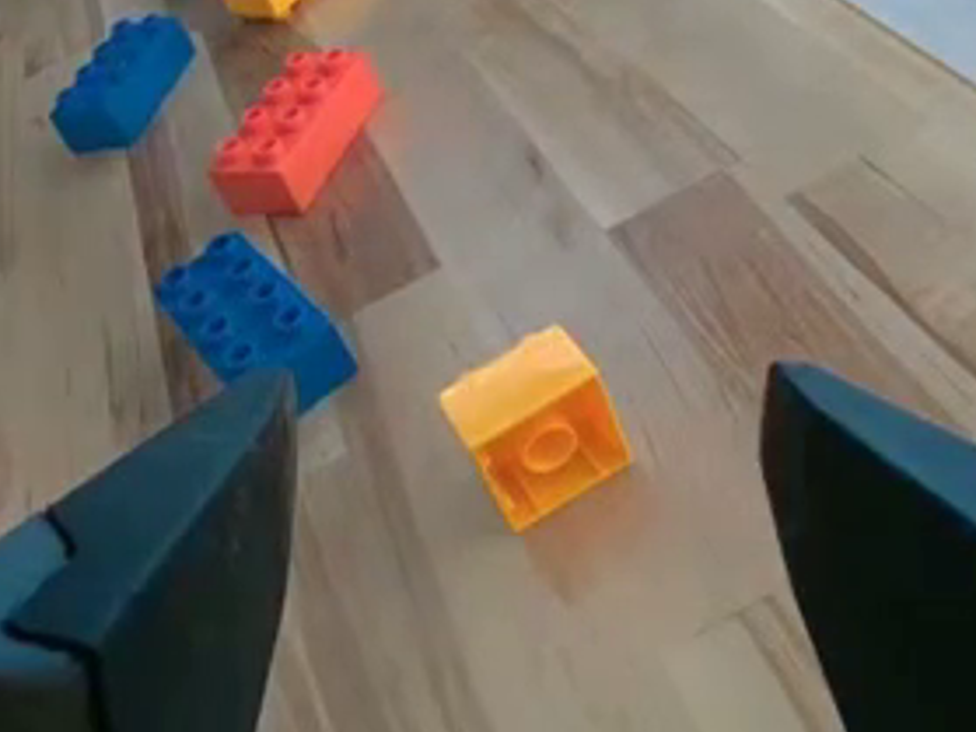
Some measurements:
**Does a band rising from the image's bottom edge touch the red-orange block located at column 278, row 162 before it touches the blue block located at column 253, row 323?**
no

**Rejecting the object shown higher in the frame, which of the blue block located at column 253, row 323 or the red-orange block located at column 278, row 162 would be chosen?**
the blue block

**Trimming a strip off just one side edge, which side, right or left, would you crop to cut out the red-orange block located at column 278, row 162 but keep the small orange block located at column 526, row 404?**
left

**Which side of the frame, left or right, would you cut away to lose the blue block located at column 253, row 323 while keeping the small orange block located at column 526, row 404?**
left

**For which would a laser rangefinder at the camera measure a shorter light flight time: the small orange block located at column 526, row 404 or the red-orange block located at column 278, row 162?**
the small orange block

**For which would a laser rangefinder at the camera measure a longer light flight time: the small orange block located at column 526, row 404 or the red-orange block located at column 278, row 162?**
the red-orange block

